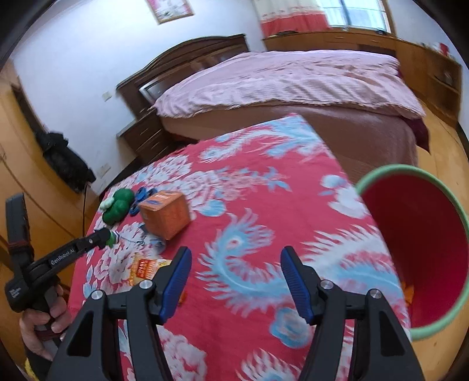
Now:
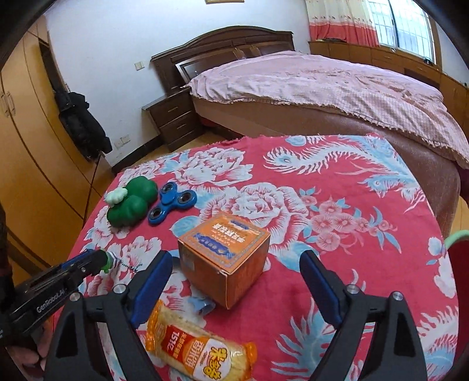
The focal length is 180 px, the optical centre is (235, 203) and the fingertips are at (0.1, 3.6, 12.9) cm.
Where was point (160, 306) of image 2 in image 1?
[137, 255]
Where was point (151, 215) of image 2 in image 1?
[131, 210]
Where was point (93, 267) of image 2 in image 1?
[98, 238]
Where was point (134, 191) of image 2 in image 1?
[118, 197]
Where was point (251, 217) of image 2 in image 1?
[187, 193]
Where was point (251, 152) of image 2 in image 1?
[192, 154]
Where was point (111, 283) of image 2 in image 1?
[110, 260]
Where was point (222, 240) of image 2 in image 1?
[158, 199]
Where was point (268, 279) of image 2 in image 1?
[194, 224]
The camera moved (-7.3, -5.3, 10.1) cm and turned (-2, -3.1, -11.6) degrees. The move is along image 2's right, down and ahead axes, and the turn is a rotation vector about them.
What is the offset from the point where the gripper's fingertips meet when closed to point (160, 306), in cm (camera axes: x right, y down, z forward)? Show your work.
In image 1: (137, 255)
Lens distortion: too large to triangulate
Depth ≈ 12.7 cm
Right of the camera ≈ -6.4 cm
Down from the camera ≈ 8.8 cm
Offset = (right, down, depth) - fingertips = (-6.4, 8.8, 12.7) - (0.1, 3.6, 12.9) = (-6.5, 5.2, -0.2) cm
If I closed now, would that point be between the fingertips? no
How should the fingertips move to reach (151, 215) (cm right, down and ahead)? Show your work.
In image 1: (131, 210)
Lens distortion: too large to triangulate
Depth ≈ 21.9 cm
Right of the camera ≈ -11.0 cm
Down from the camera ≈ 1.6 cm
Offset = (right, down, depth) - fingertips = (-11.0, 1.6, 21.9) - (0.1, 3.6, 12.9) = (-11.1, -2.0, 9.0) cm
If I closed now, would that point be between the fingertips? no
